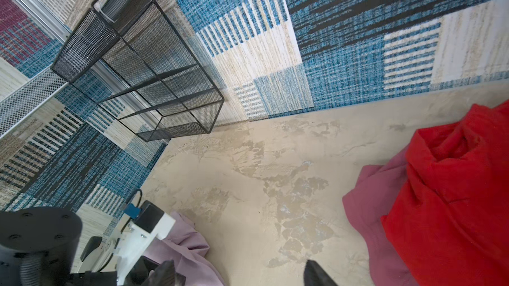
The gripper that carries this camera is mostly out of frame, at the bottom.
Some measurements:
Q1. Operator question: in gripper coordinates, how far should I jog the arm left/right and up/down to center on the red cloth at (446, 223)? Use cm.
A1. 19 cm right, 3 cm down

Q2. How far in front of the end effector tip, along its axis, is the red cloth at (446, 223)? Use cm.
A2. 7 cm

